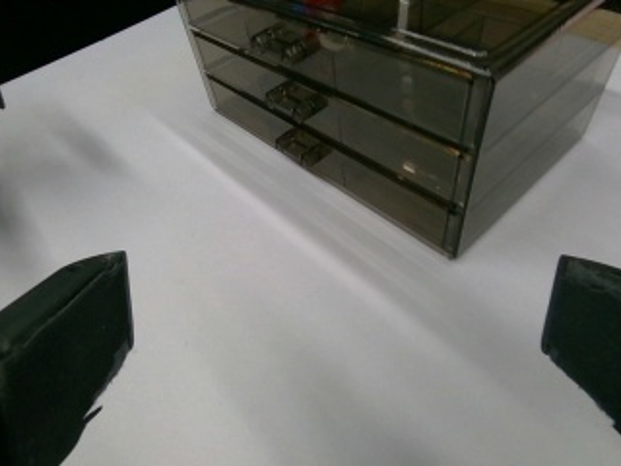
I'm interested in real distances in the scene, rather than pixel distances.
From the point at (346, 74) to the point at (573, 154) it is 15.6 centimetres.
The point at (346, 74) and the point at (61, 191) differ in depth, and the closer of them is the point at (346, 74).
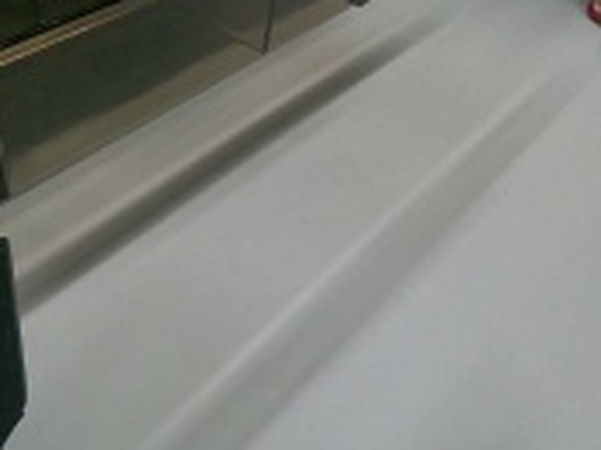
From the point at (42, 18) to the point at (303, 389) it is 12.4 centimetres.
The point at (303, 389) and the point at (468, 221) differ in depth, and the closer of them is the point at (303, 389).
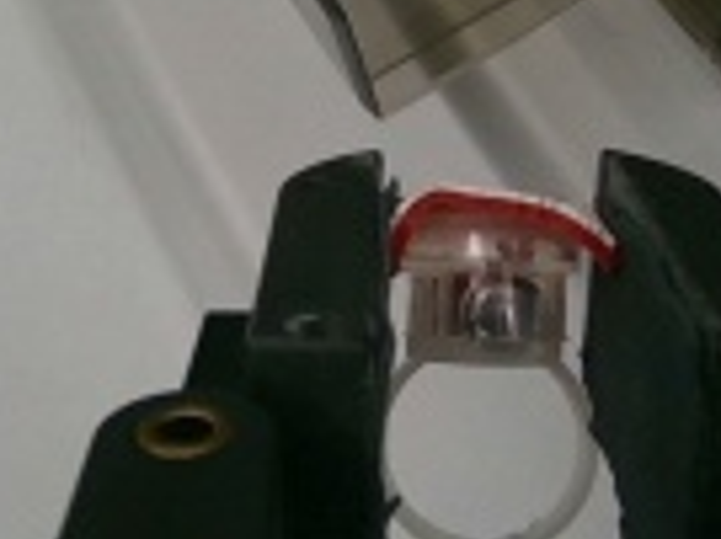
From the point at (152, 120) to the point at (317, 445) it is 19.4 centimetres.
The point at (349, 45) and the point at (707, 376) differ in depth, and the closer of them is the point at (707, 376).
